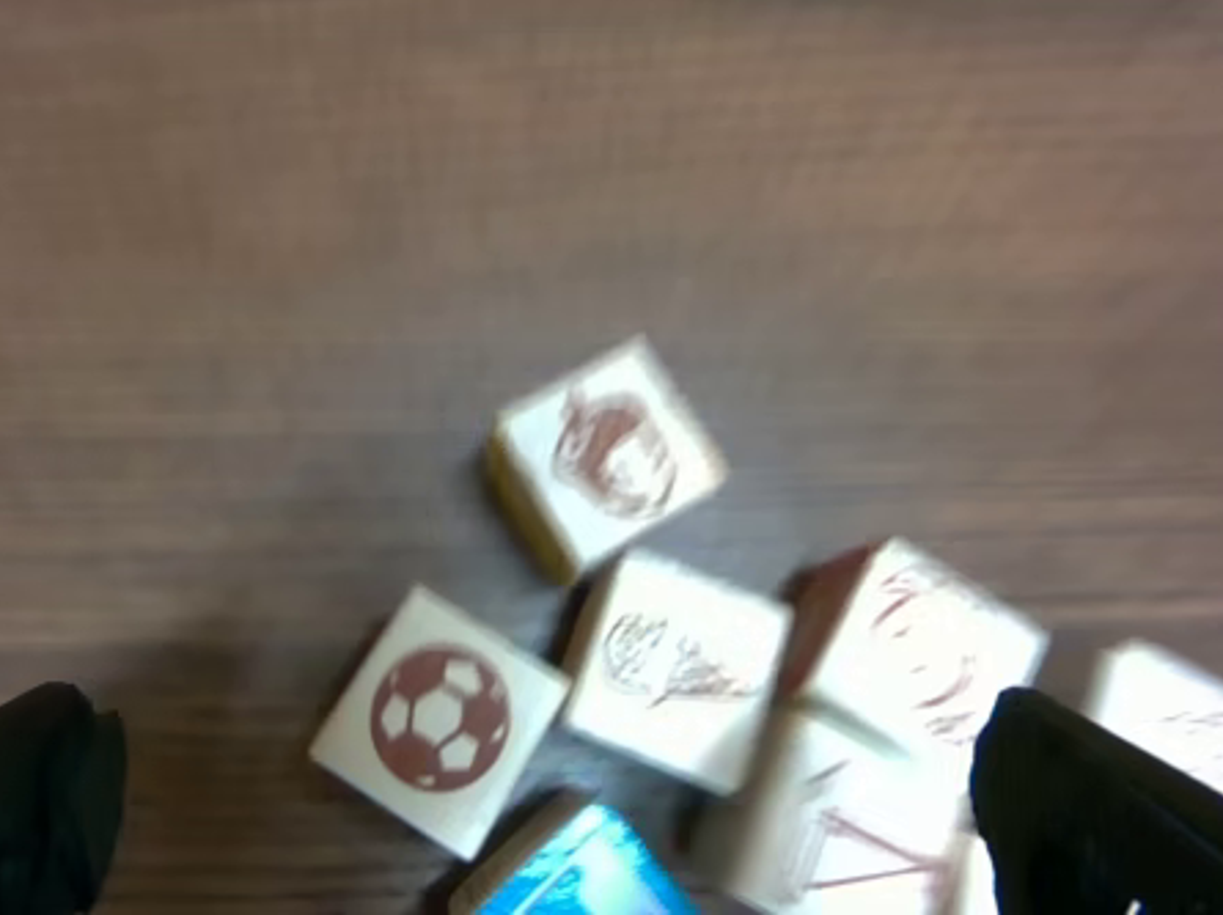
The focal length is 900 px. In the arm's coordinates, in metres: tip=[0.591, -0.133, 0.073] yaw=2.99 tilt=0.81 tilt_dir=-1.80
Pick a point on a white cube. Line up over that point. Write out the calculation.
White cube: pixel (674, 649)
Where the gripper would land: (482, 740)
Gap right in the image ≈ 0.030 m
Gap up in the image ≈ 0.014 m
Image right, in the arm's axes = (cos(yaw), sin(yaw)) = (cos(2.99), sin(2.99)) = (-0.989, 0.151)
Image up, in the arm's axes = (-sin(yaw), cos(yaw)) = (-0.151, -0.989)
Move = gap right × image right + gap up × image up = 0.030 × (-0.989, 0.151) + 0.014 × (-0.151, -0.989) = (-0.032, -0.009) m
Goal = tip + move = (0.591, -0.133) + (-0.032, -0.009) = (0.559, -0.142) m
Distance to move = √((-0.032)² + (-0.009)²) = 0.033 m
Lined up to begin with (within 0.02 m)? 0.033 ≥ 0.02, so no
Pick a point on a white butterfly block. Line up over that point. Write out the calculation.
White butterfly block: pixel (828, 842)
Where the gripper would land: (482, 740)
Gap right in the image ≈ 0.053 m
Gap up in the image ≈ -0.014 m
Image right, in the arm's axes = (cos(yaw), sin(yaw)) = (cos(2.99), sin(2.99)) = (-0.989, 0.151)
Image up, in the arm's axes = (-sin(yaw), cos(yaw)) = (-0.151, -0.989)
Move = gap right × image right + gap up × image up = 0.053 × (-0.989, 0.151) + (-0.014) × (-0.151, -0.989) = (-0.050, 0.022) m
Goal = tip + move = (0.591, -0.133) + (-0.050, 0.022) = (0.541, -0.111) m
Distance to move = √((-0.050)² + 0.022²) = 0.055 m
Lined up to begin with (within 0.02 m)? 0.055 ≥ 0.02, so no
